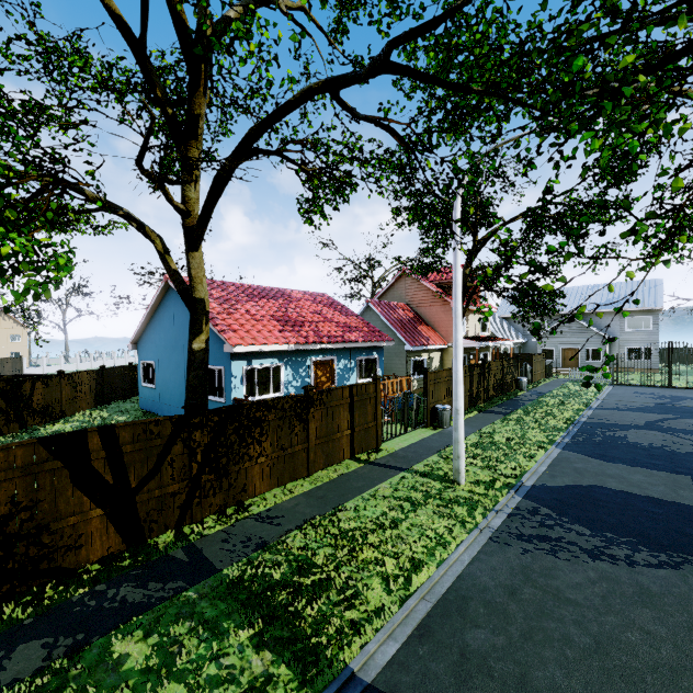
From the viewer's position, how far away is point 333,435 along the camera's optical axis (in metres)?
10.9

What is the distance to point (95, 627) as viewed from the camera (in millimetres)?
4938

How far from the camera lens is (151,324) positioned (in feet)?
60.6

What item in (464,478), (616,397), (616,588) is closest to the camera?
(616,588)

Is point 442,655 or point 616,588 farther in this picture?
point 616,588

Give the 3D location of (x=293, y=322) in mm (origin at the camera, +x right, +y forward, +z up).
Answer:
(-2539, 16715, 1113)

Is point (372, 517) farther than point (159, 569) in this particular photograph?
Yes

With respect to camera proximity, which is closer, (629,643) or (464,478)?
(629,643)

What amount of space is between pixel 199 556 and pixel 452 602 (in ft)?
14.8

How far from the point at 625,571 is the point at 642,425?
41.7 ft

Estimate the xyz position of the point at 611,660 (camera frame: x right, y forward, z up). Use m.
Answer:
(3.35, 4.44, -3.98)

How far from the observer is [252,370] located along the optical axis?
1416 cm

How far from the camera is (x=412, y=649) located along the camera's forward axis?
15.3 ft

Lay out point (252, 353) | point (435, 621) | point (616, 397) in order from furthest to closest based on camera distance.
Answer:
point (616, 397) → point (252, 353) → point (435, 621)

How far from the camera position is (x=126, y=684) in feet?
13.4

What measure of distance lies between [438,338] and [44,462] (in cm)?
2383

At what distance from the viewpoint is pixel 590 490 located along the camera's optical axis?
9.29 m

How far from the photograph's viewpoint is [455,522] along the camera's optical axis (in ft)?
25.2

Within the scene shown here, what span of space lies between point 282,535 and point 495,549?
13.8ft

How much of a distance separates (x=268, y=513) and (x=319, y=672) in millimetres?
4016

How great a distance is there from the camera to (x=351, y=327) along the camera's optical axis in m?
19.5

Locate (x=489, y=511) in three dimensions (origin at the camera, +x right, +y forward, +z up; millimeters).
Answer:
(3384, 8302, -3911)

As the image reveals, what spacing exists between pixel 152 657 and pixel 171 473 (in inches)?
130
